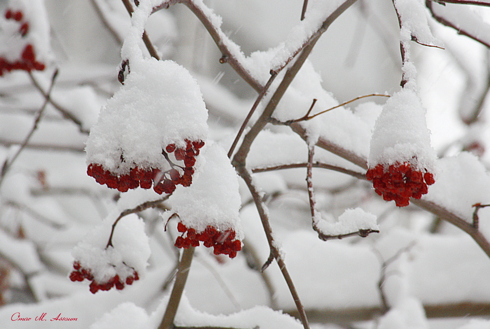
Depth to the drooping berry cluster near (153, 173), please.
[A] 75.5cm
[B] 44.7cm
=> [B] 44.7cm
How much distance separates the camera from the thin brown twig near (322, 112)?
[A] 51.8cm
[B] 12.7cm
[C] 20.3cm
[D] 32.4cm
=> [A] 51.8cm
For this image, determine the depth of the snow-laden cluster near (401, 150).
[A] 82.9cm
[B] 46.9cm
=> [B] 46.9cm
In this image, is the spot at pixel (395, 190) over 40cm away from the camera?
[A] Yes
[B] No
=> [A] Yes
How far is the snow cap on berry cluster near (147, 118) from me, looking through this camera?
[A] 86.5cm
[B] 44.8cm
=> [B] 44.8cm
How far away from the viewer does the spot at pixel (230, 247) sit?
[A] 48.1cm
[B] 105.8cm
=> [A] 48.1cm
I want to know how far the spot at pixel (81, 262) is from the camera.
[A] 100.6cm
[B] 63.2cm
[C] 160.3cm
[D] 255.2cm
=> [B] 63.2cm
